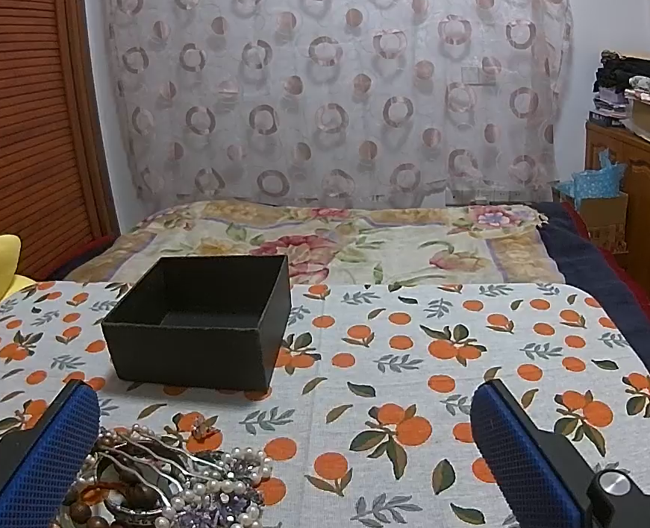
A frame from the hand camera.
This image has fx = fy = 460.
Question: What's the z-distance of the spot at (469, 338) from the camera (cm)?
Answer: 38.1 cm or so.

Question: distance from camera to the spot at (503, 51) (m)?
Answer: Roughly 1.879 m from the viewpoint.

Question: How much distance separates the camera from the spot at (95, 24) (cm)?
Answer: 195.8 cm.

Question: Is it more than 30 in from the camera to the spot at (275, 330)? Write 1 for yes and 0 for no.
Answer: 0

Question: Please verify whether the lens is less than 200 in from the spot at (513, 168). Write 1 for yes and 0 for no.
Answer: 1

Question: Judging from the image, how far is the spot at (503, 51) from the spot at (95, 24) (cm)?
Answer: Approximately 205.8 cm.

